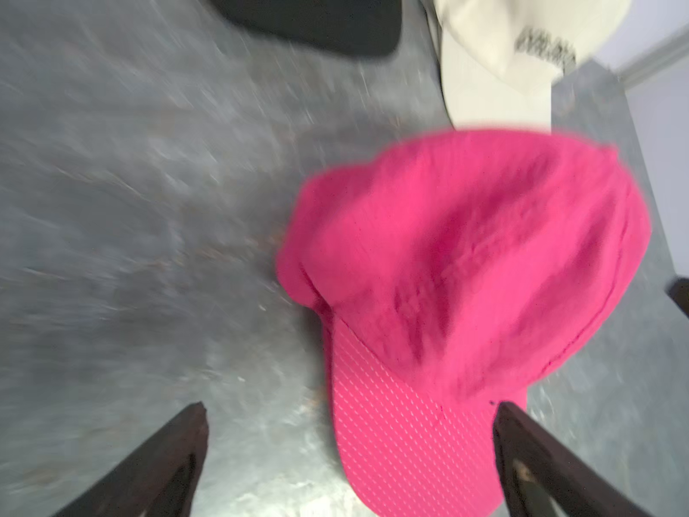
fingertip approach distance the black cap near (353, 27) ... 8.3 in
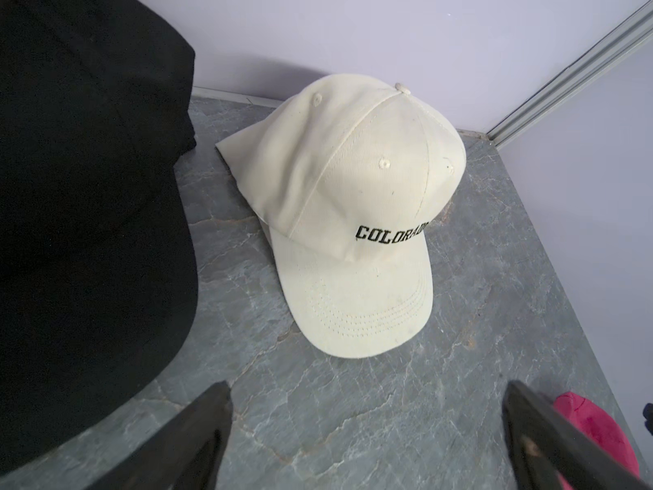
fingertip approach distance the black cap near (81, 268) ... 2.5 in
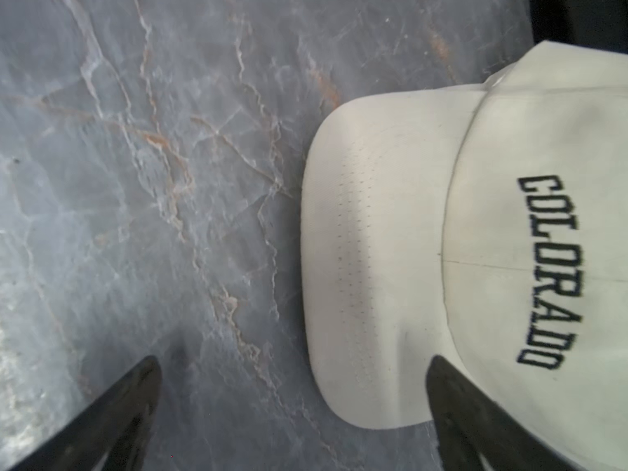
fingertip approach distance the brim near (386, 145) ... 2.1 in
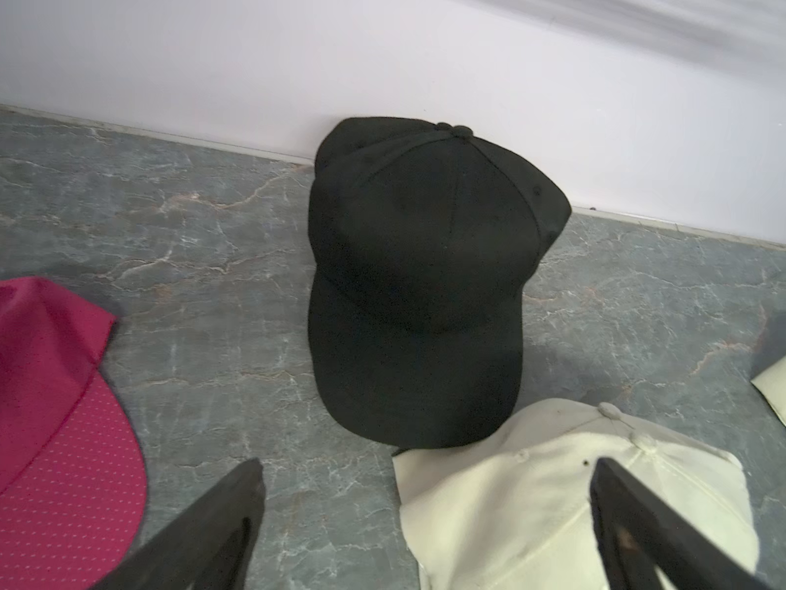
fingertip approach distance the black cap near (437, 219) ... 6.0 in
